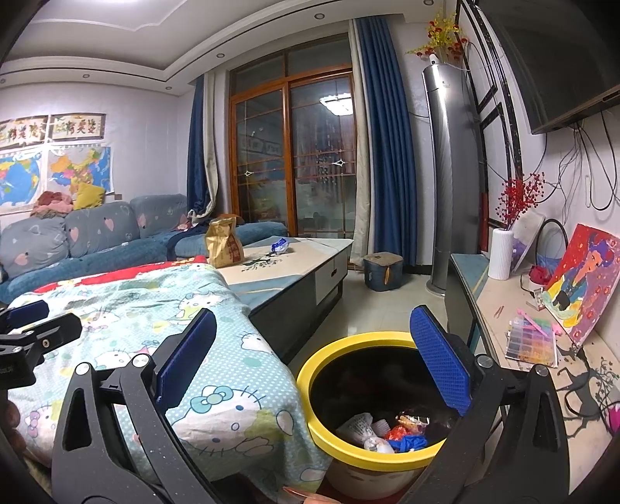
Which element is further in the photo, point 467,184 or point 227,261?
point 467,184

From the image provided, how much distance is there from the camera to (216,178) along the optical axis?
8.980 feet

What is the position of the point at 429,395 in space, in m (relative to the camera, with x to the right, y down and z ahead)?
(0.222, 0.277, 0.341)

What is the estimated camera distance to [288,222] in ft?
8.961

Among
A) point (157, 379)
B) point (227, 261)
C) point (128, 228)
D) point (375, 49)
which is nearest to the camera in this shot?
point (157, 379)

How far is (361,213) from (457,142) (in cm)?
103.5

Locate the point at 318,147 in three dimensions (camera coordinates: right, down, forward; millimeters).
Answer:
(94, -1107, 2493)

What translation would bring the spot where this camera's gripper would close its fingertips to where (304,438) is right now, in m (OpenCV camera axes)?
(-0.007, 0.175, 0.073)

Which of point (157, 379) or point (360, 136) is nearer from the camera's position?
point (157, 379)

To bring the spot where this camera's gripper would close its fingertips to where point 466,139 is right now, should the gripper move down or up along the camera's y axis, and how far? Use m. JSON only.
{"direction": "up", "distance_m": 0.825}

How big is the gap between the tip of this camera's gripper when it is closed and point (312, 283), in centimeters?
104.5

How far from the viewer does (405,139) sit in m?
1.783

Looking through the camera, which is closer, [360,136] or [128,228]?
[360,136]

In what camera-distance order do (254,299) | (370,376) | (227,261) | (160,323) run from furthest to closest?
(227,261) > (254,299) > (370,376) > (160,323)

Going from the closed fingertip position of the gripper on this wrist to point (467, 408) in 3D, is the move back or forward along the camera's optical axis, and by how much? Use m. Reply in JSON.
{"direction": "back", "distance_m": 0.081}

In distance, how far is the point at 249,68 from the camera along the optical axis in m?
2.538

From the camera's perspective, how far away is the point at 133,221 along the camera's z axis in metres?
2.335

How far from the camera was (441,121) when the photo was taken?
4.559ft

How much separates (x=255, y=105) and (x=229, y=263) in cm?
235.1

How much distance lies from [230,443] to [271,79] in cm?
326.8

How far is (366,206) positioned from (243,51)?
2.440 metres

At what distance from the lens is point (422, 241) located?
199.4 centimetres

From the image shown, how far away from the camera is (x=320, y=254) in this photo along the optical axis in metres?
1.363

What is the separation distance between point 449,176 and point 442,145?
0.239 meters

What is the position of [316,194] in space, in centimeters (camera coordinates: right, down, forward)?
(6.9, -58.4, 262.0)

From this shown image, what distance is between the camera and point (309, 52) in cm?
216.9

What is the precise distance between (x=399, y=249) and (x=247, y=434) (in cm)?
199.6
